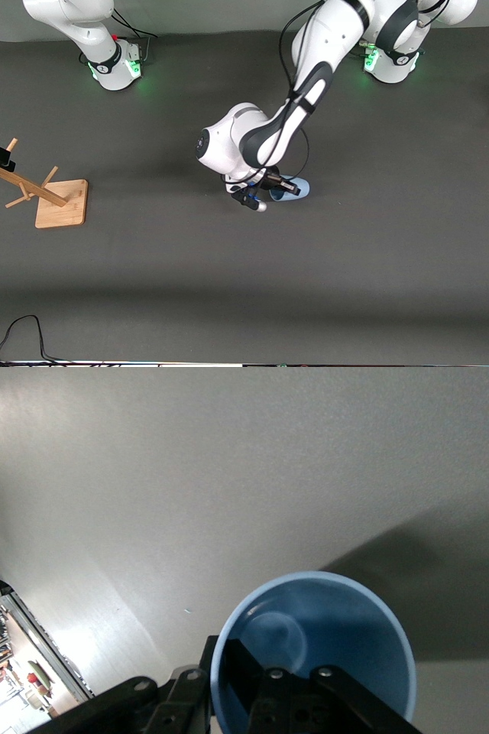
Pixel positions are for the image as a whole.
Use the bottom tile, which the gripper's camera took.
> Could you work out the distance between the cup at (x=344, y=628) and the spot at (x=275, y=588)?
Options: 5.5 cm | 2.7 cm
5.5 cm
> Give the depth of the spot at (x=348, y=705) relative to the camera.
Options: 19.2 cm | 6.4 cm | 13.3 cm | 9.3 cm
9.3 cm
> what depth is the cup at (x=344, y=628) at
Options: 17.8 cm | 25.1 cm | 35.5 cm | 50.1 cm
17.8 cm
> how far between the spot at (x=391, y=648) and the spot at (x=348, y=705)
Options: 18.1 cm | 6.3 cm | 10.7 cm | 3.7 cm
6.3 cm
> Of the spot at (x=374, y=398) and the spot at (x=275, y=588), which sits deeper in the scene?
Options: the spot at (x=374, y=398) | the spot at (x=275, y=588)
the spot at (x=275, y=588)
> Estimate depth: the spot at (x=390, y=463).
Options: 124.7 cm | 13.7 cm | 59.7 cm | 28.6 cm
13.7 cm
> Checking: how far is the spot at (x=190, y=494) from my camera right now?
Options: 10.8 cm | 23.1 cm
23.1 cm
